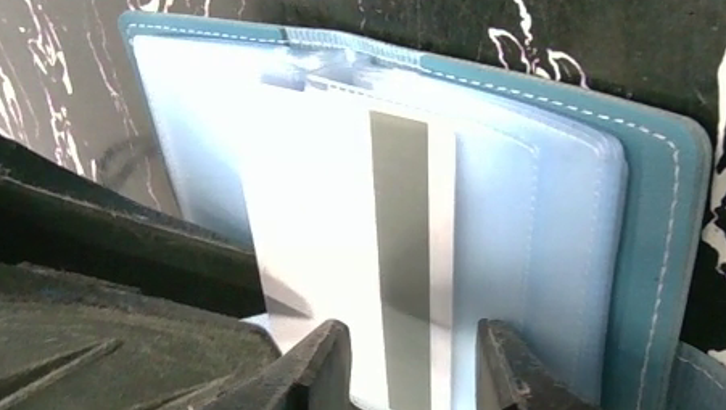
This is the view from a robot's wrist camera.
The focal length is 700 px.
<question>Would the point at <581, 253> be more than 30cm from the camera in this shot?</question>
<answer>no</answer>
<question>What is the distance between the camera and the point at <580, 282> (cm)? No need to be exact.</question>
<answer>roughly 12cm</answer>
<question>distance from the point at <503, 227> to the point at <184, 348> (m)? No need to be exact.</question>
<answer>roughly 0.08m</answer>
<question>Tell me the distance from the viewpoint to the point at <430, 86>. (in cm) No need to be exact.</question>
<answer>roughly 13cm</answer>
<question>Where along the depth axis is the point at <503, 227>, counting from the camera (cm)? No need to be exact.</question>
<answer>roughly 13cm</answer>
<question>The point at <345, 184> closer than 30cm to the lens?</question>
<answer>yes</answer>
